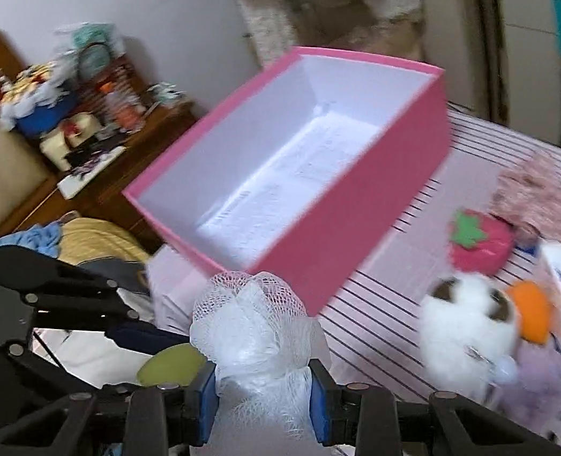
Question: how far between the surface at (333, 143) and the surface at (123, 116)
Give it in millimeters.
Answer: around 812 millimeters

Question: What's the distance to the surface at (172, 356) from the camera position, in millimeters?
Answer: around 201 millimeters

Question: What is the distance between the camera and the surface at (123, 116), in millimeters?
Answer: around 1075 millimeters

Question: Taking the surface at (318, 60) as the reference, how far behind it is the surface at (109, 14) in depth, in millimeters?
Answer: around 694 millimeters

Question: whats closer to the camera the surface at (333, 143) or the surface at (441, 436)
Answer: the surface at (441, 436)

